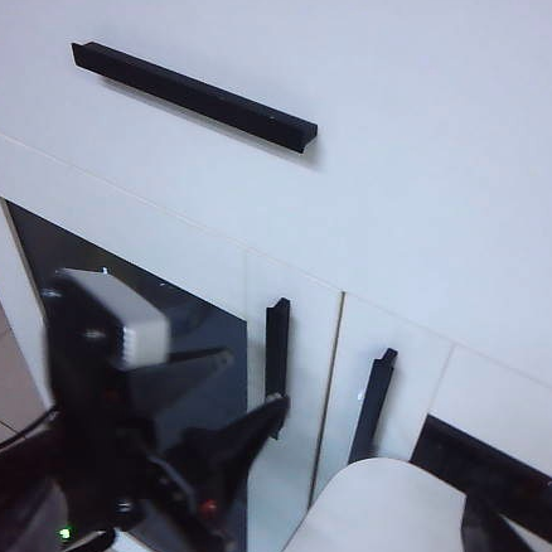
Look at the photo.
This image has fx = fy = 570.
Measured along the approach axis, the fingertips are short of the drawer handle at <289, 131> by 203 millimeters.
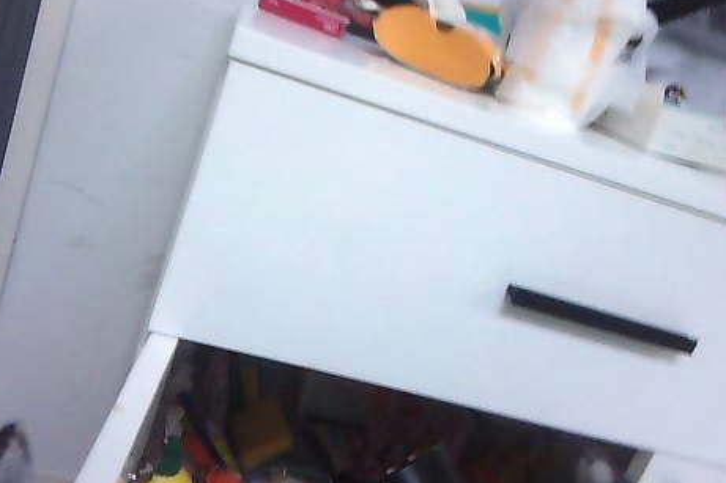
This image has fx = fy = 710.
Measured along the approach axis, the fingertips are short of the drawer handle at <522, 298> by 319 millimeters.
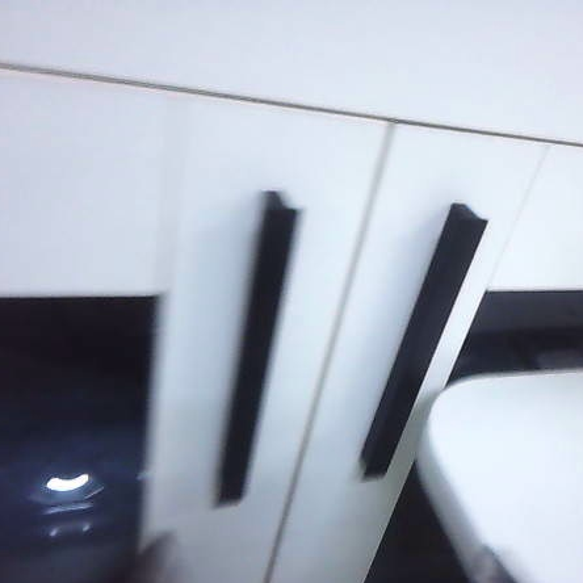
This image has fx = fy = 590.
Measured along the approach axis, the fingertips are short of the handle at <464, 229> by 148 millimeters.
